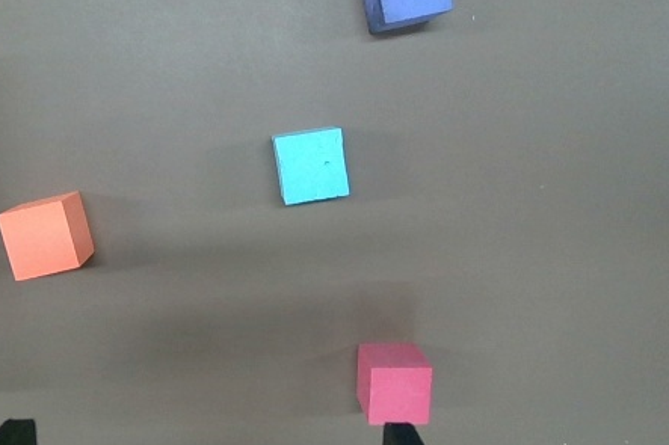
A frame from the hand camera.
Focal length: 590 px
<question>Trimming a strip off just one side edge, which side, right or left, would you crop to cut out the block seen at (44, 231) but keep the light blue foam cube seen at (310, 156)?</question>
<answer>left</answer>
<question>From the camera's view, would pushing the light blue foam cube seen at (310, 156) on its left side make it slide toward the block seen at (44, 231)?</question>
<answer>no</answer>
